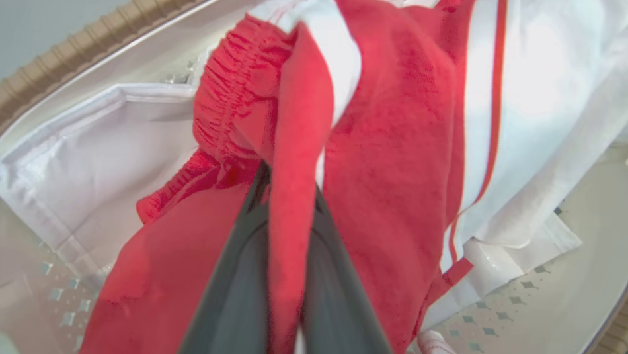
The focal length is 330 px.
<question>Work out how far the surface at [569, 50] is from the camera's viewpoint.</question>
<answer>12.6 cm</answer>
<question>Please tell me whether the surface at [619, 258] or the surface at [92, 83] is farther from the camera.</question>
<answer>the surface at [619, 258]</answer>
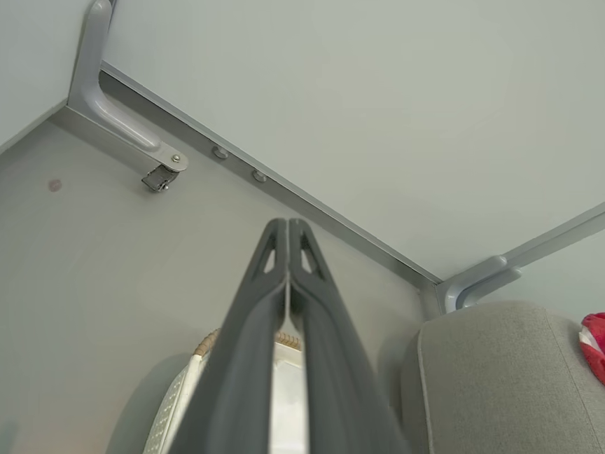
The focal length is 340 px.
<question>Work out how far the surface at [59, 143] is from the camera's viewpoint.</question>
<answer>53.7 cm</answer>
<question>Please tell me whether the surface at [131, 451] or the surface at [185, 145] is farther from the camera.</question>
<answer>the surface at [185, 145]</answer>
